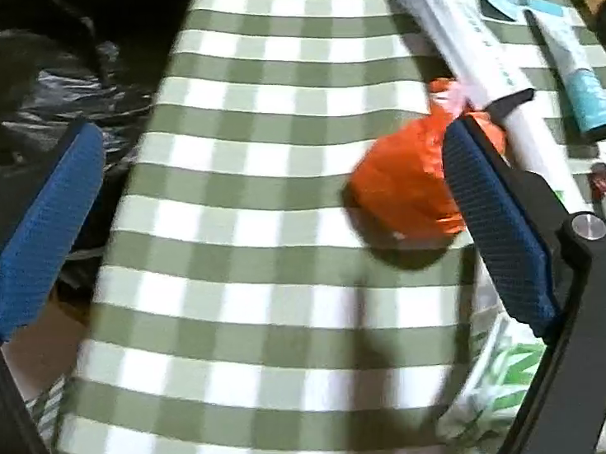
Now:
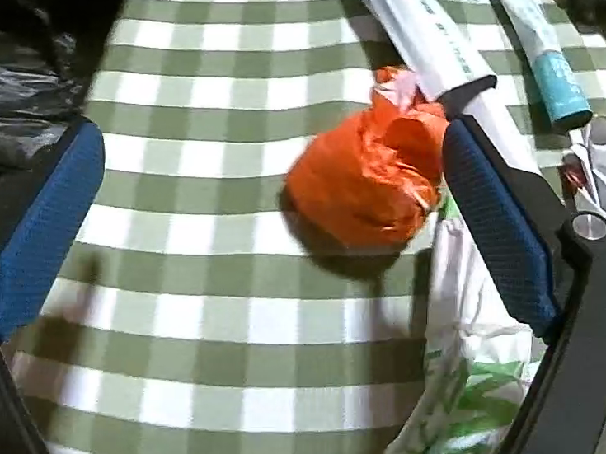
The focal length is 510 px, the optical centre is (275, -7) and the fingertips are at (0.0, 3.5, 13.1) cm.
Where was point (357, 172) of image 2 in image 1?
[420, 170]
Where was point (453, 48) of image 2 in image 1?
[499, 63]
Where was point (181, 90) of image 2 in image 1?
[246, 96]
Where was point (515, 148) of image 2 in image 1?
[548, 156]
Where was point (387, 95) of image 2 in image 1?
[442, 104]
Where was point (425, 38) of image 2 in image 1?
[473, 54]
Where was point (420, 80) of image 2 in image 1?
[469, 91]
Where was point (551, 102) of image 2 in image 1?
[582, 115]
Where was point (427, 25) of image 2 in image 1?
[475, 42]
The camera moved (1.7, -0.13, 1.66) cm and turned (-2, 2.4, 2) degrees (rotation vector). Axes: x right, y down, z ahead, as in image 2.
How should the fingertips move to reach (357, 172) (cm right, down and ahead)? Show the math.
In image 1: (420, 170)
Lens distortion: too large to triangulate
Depth by eye: about 12.4 cm
Right of the camera: about 2.1 cm
Down from the camera: about 4.6 cm
From the fingertips = (right, down, depth) - fingertips = (2.1, 4.6, 12.4) - (0.0, 3.5, 13.1) = (2.1, 1.1, -0.7) cm
Between the fingers? maybe
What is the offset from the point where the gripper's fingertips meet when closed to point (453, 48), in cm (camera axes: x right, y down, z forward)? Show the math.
In image 1: (499, 63)
Lens distortion: too large to triangulate
Depth by eye: about 16.8 cm
Right of the camera: about 6.2 cm
Down from the camera: about 1.9 cm
From the fingertips = (right, down, depth) - fingertips = (6.2, 1.9, 16.8) - (0.0, 3.5, 13.1) = (6.2, -1.6, 3.7) cm
Between the fingers? no
